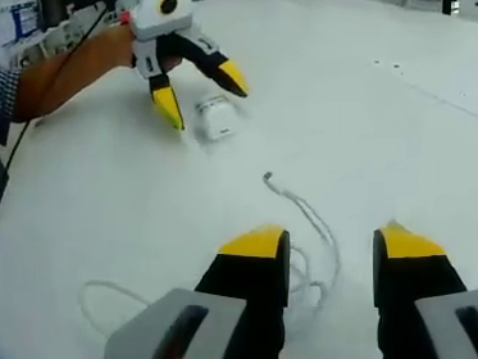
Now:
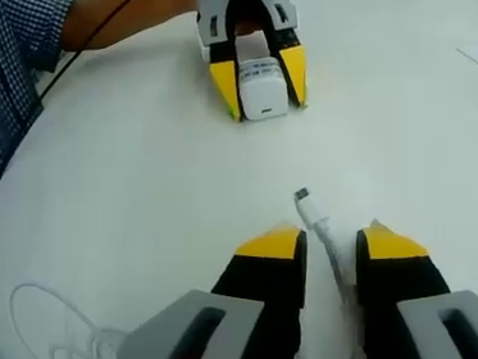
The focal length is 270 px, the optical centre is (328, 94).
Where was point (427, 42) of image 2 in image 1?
[327, 63]
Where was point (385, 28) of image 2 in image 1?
[290, 57]
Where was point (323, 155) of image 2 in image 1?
[263, 158]
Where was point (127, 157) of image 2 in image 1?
[108, 194]
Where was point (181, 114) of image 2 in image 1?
[142, 153]
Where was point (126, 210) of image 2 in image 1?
[123, 234]
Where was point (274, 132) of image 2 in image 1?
[223, 151]
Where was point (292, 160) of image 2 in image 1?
[242, 166]
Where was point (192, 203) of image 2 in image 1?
[177, 212]
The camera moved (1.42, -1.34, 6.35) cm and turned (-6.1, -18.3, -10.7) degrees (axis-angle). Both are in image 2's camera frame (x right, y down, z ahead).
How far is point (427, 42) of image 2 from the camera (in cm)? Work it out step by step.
In image 1: (327, 63)
Lens distortion: too large to triangulate
Depth ≈ 33.6 cm
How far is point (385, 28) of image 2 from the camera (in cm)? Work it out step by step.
In image 1: (290, 57)
Lens distortion: small
Without the rotation = (290, 57) rotated by (6.1, 18.3, 10.7) degrees = (387, 28)
Disparity in x = 387 − 385 = 2 px, too small to triangulate
Depth ≈ 37.7 cm
